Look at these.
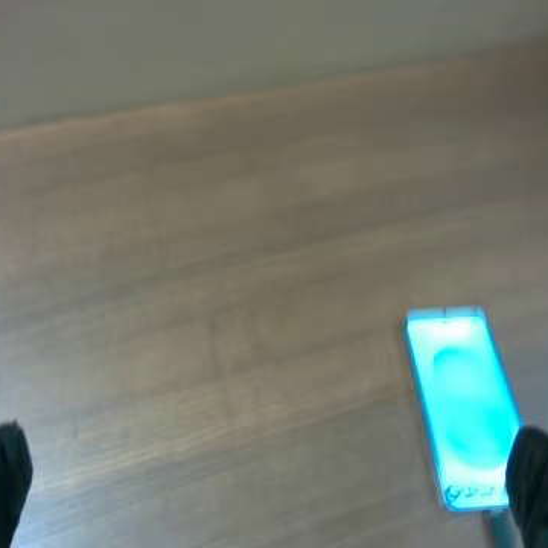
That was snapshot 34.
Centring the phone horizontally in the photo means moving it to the left.
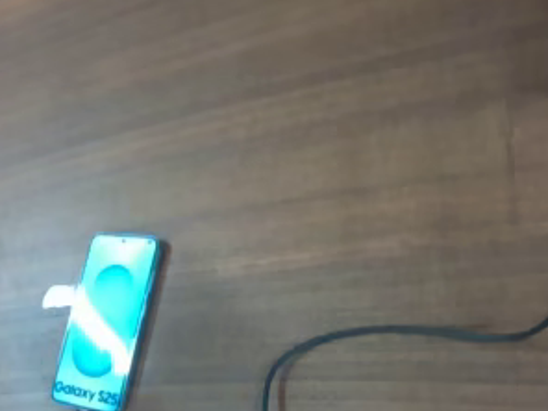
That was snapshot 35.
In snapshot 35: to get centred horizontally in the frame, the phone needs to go right.
